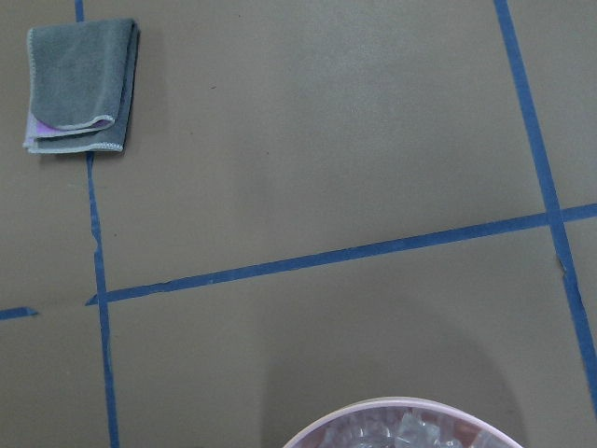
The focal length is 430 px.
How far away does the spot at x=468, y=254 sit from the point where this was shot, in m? 0.346 metres
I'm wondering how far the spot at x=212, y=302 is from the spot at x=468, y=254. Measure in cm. 22.3 centimetres
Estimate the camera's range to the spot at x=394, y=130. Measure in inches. 14.6 inches
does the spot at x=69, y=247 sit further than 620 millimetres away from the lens No
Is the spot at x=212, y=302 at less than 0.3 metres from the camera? No
